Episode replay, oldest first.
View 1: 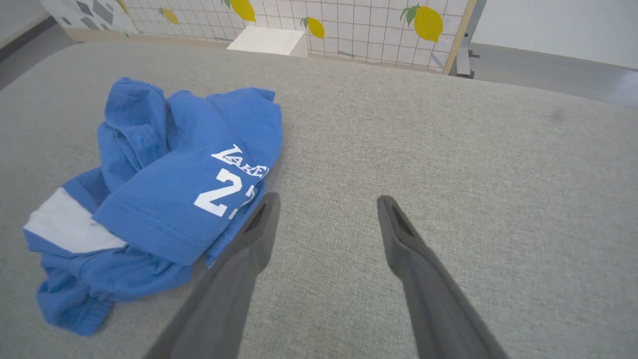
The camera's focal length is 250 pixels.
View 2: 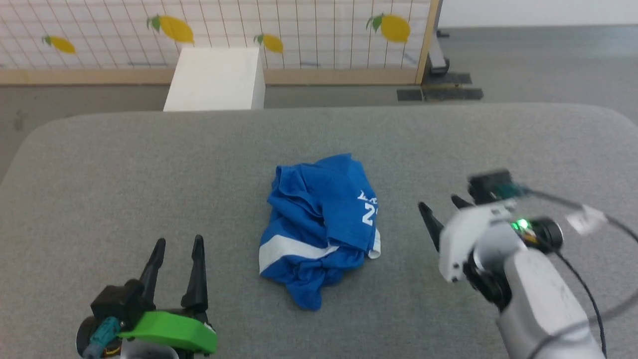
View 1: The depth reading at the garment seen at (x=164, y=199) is 158 millimetres.
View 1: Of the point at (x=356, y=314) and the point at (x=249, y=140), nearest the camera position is the point at (x=356, y=314).
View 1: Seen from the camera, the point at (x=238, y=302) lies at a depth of 66 millimetres.
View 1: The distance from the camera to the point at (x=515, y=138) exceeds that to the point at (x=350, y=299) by 70 millimetres.
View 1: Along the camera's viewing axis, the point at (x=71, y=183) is 180 millimetres out.
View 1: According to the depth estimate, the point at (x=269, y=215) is 93 millimetres from the camera.
